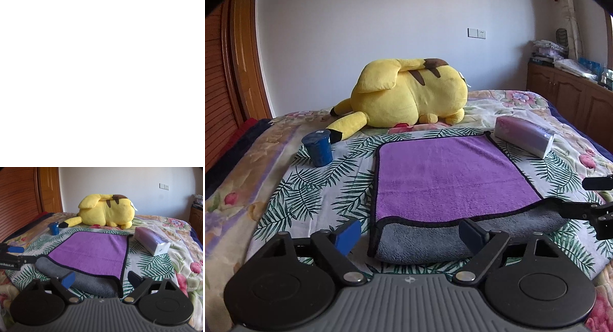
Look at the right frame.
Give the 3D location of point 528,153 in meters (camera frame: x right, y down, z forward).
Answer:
(0.296, -0.059, 0.409)

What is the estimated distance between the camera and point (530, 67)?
54.06 inches

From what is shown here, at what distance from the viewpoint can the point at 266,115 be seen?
1312 millimetres

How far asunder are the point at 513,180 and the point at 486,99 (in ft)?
2.11

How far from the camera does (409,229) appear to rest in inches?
9.37

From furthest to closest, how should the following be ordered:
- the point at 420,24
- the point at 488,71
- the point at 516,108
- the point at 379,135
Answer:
the point at 488,71 → the point at 420,24 → the point at 516,108 → the point at 379,135

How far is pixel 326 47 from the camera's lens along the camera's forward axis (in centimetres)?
119.2

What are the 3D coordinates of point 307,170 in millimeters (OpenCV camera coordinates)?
(-235, -14, 385)

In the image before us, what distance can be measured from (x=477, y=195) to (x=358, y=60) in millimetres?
1524

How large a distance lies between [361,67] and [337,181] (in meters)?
1.39

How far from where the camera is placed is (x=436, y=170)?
357 millimetres

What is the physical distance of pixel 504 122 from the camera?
1.440 ft

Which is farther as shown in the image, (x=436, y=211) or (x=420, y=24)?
(x=420, y=24)

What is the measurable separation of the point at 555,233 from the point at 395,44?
1.61m

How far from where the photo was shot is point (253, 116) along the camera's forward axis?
3.693 feet

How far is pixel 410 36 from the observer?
123.8 centimetres

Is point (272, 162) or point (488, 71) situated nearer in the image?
point (272, 162)

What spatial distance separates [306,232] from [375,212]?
0.12m

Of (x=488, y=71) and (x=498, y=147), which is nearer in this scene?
(x=498, y=147)

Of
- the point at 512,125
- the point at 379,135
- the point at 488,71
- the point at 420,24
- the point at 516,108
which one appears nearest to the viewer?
the point at 512,125

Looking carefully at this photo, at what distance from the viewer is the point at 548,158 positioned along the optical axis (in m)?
0.39

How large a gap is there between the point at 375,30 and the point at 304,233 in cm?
157.3

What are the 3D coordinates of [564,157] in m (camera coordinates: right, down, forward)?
(0.454, -0.057, 0.425)
